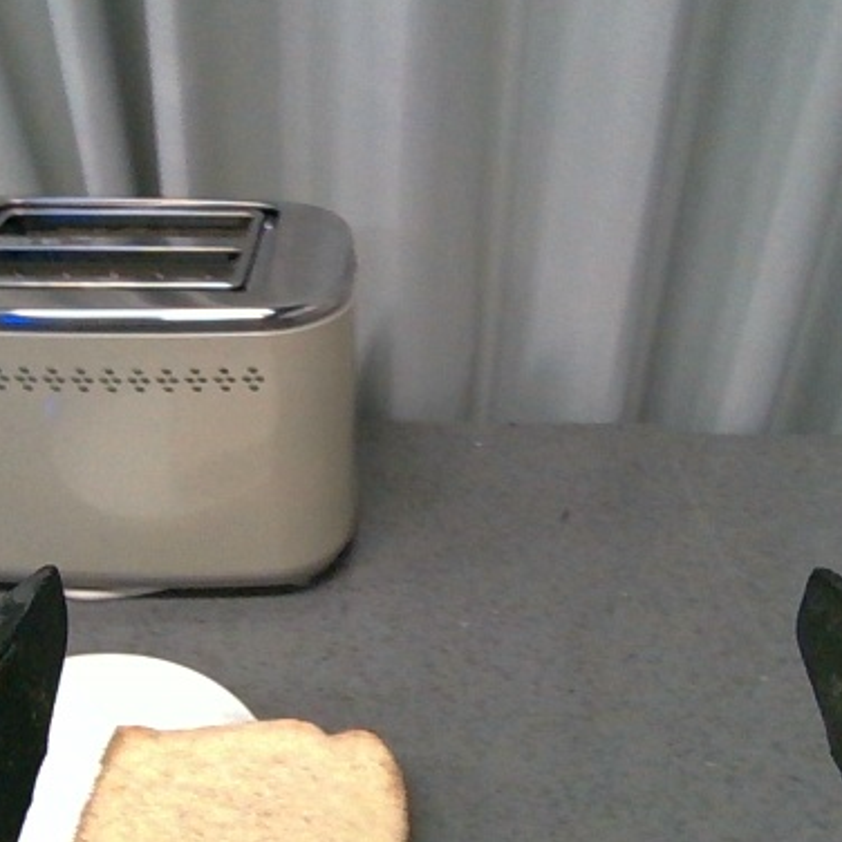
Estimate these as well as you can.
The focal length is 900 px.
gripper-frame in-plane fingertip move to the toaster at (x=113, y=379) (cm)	11.6 to the left, then 13.4 down
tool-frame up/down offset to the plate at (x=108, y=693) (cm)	27.3 down
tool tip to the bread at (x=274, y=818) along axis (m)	0.143
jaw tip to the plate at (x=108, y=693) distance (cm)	37.4
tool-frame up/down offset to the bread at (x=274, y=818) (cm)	25.2 down
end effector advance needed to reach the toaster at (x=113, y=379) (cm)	28.7
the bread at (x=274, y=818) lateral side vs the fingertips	left
